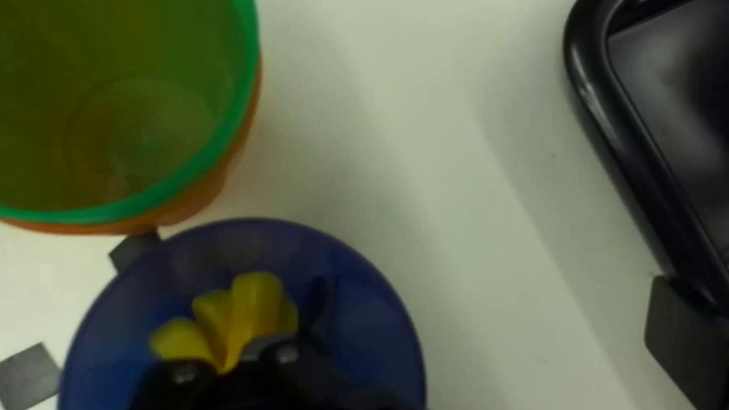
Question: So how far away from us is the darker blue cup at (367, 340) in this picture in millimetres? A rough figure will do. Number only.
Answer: 147

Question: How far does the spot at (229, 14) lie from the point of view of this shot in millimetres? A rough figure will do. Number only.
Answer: 149

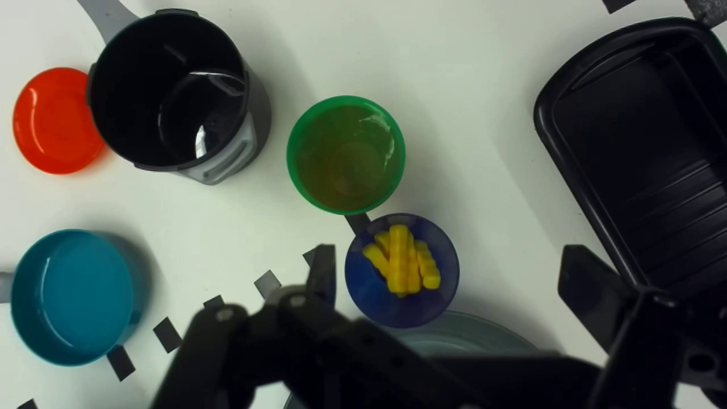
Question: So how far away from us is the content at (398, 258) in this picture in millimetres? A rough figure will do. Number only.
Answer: 307

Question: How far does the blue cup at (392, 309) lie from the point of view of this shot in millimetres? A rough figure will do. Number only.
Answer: 302

